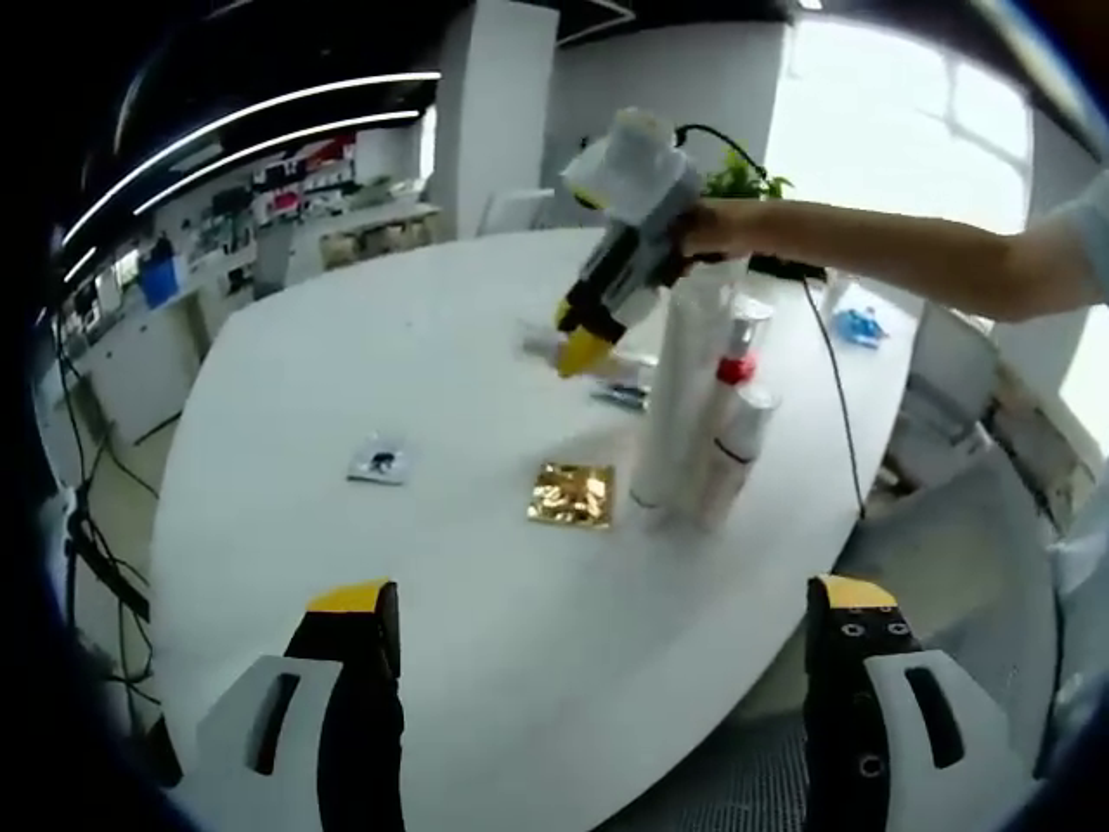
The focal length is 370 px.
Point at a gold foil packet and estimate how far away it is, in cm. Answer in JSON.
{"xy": [572, 493], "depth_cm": 28.9}
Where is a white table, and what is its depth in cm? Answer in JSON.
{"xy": [434, 434], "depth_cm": 32.6}
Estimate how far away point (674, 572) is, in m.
0.24
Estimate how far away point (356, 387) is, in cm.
37.2
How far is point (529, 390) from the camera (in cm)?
39.1
